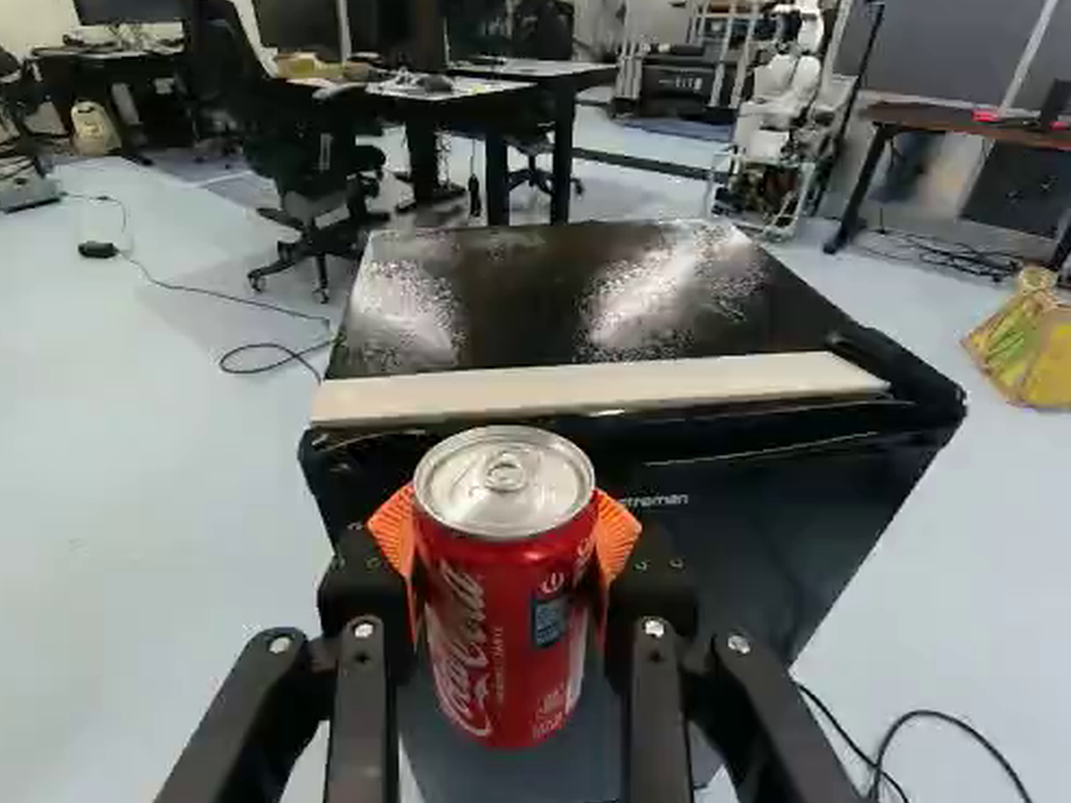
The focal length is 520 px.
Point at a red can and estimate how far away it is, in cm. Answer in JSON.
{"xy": [501, 495], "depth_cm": 15.6}
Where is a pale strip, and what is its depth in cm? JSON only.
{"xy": [501, 393], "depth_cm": 38.6}
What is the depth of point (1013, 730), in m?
0.922
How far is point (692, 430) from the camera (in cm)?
37.5
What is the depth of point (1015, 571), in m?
1.186
